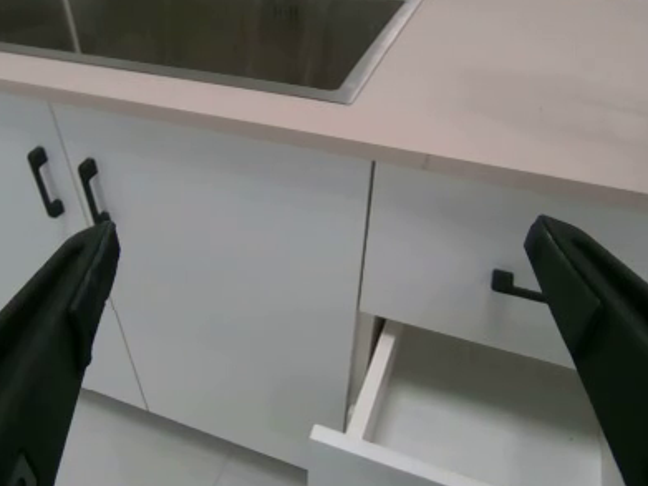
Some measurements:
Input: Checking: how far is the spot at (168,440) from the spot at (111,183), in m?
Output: Approximately 0.576 m
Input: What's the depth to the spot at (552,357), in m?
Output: Approximately 0.582 m
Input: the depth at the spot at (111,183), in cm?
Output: Approximately 62.9 cm
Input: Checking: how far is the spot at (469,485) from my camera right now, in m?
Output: Approximately 0.468 m
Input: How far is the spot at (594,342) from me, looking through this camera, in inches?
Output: Approximately 4.3 in
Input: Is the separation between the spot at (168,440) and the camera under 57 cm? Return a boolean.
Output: False
